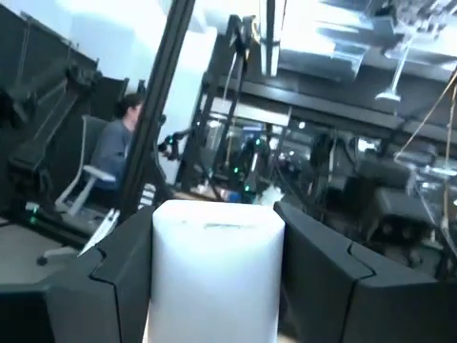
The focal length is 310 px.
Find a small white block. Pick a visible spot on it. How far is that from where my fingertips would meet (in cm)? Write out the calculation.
Where the fingertips would meet: at (220, 221), depth ~ 10.9 cm
Small white block: at (218, 272), depth ~ 8.7 cm
Forward = object depth - fingertip depth = 8.7 - 10.9 = -2.2 cm
Right of the fingertips ~ -0.2 cm
Down from the fingertips ~ 1.1 cm
Straight-line distance = sqrt(forward**2 + right**2 + down**2) = sqrt((-2.2)**2 + (-0.2)**2 + 1.1**2) = 2.5 cm
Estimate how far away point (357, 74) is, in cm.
382.9
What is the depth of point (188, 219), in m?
0.09
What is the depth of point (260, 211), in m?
0.09
